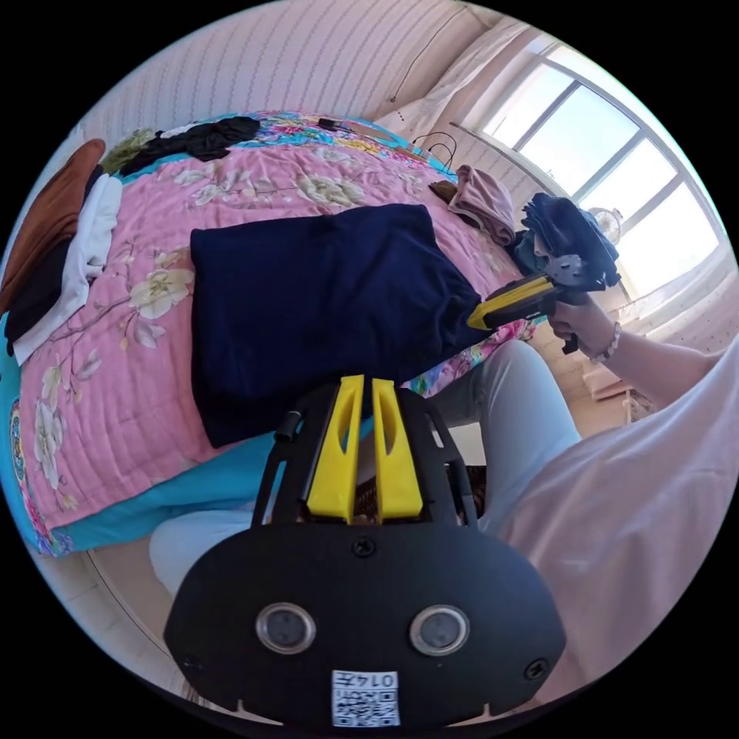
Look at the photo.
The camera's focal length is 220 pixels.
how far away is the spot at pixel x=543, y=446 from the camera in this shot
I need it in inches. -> The camera is 11.3in from the spot at pixel x=543, y=446.
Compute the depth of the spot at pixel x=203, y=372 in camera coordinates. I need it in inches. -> About 7.3in from the camera.
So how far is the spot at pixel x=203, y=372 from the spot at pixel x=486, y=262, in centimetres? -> About 64.6cm.
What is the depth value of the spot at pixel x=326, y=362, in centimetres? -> That's 23.9cm.
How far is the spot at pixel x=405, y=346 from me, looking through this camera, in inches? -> Somewhere near 11.3in.
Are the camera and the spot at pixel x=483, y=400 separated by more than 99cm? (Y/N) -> N.
